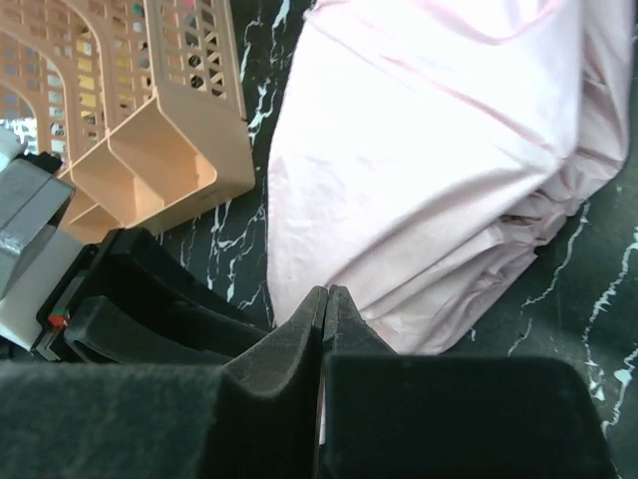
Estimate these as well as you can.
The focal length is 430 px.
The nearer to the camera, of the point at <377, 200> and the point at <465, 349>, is the point at <377, 200>.
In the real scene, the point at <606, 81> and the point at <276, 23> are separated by 28.8 cm, point to point.
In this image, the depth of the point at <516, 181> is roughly 16.5 cm.
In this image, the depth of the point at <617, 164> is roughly 20.9 cm.
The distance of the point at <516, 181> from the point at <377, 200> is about 5.9 cm.
